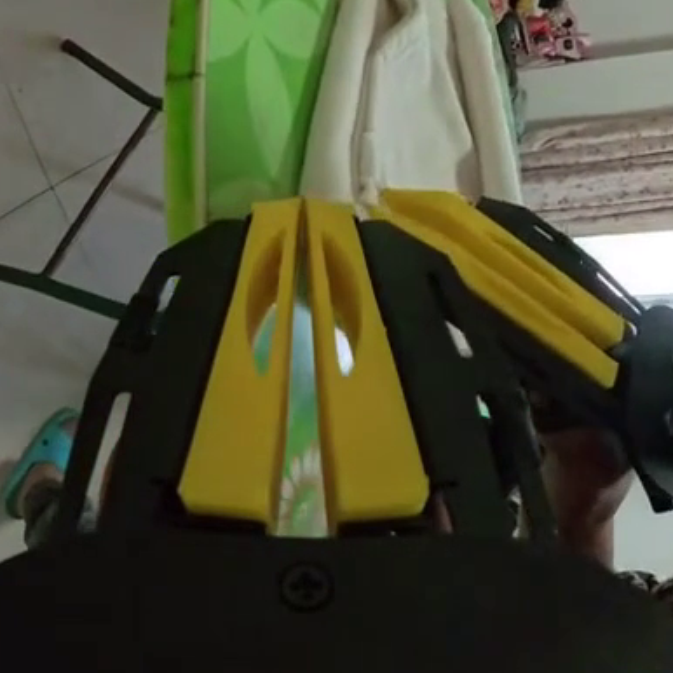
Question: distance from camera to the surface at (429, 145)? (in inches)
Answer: 11.5 in

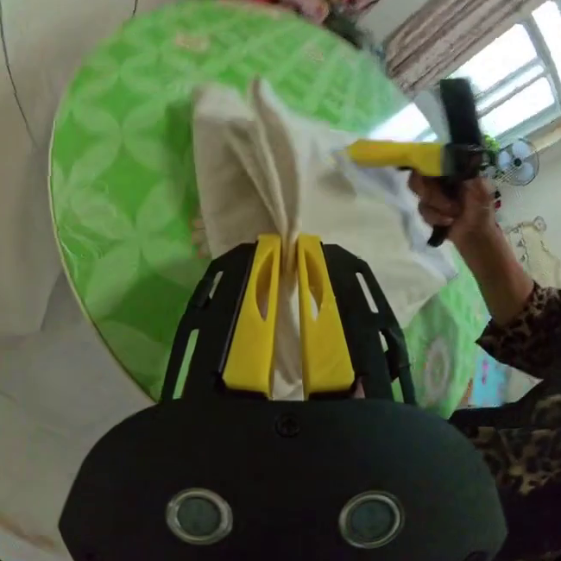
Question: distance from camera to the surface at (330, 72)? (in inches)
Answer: 15.5 in

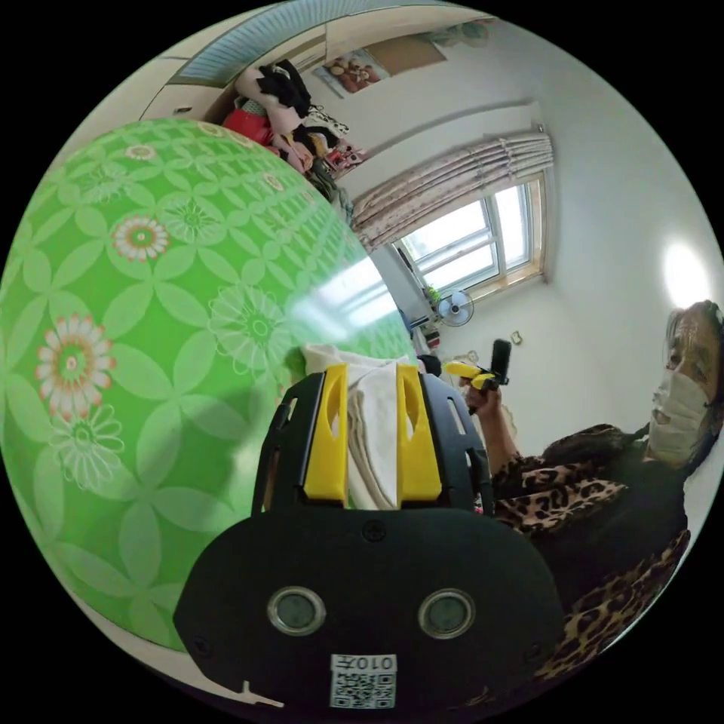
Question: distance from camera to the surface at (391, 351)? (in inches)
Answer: 23.9 in

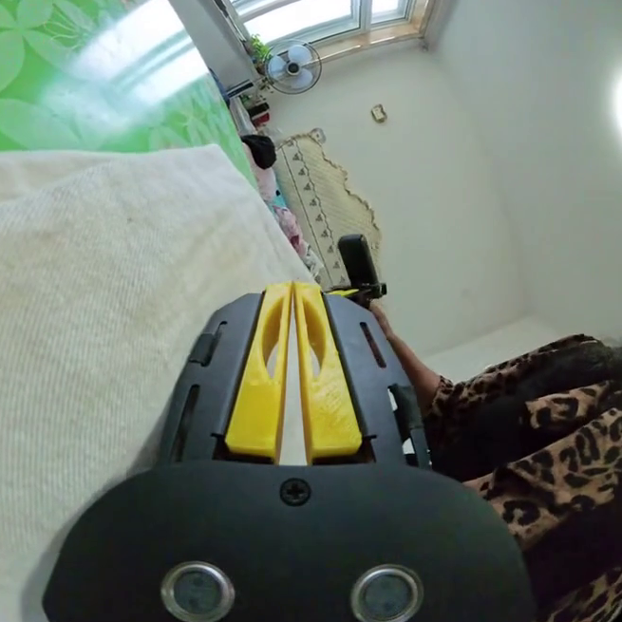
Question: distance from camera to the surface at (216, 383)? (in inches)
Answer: 3.0 in

